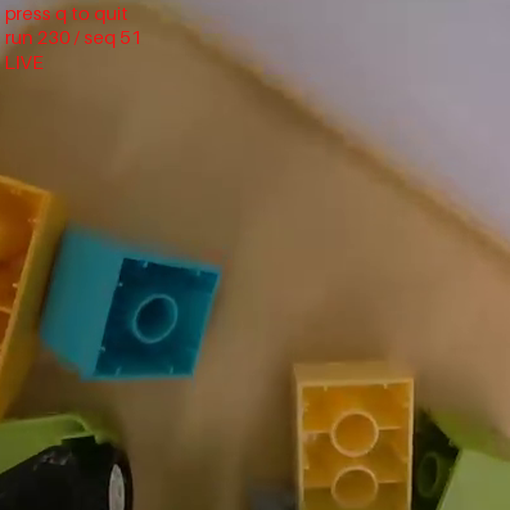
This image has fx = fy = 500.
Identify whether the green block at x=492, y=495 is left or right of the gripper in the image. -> right
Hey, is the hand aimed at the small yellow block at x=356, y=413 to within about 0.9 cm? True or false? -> false
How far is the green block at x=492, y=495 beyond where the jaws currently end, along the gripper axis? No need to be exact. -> 3 cm
